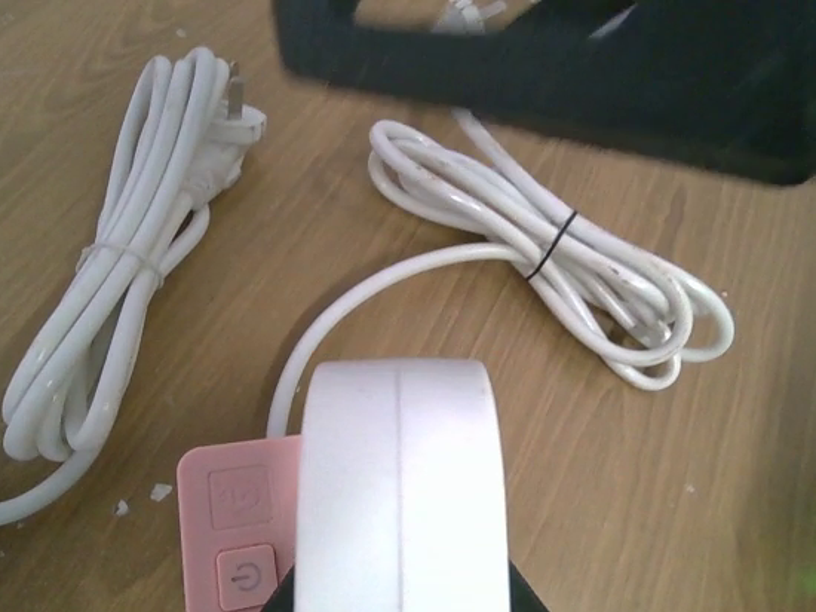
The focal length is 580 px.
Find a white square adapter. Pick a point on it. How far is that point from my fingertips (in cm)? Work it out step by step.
Where the fingertips would meet: pixel (406, 571), depth ≈ 9.5 cm
White square adapter: pixel (401, 550), depth ≈ 6.7 cm
Forward = object depth − fingertip depth = 6.7 − 9.5 = -2.8 cm
Right of the fingertips ≈ -0.1 cm
Down from the fingertips ≈ -1.3 cm
Total distance = √(forward² + right² + down²) = √((-2.8)² + (-0.1)² + (-1.3)²) = 3.1 cm
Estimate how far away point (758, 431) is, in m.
0.277
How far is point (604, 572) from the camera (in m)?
0.234
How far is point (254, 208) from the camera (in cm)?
25.8
